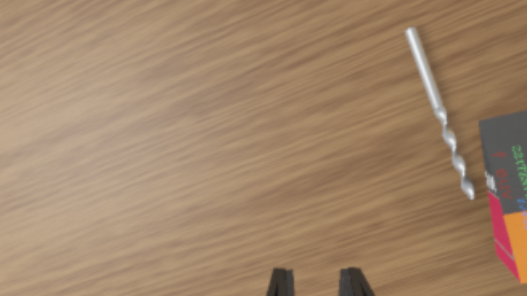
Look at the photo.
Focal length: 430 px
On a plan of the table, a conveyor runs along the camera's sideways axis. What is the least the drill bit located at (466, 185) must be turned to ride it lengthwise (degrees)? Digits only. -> 65
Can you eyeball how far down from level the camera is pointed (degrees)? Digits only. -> 75
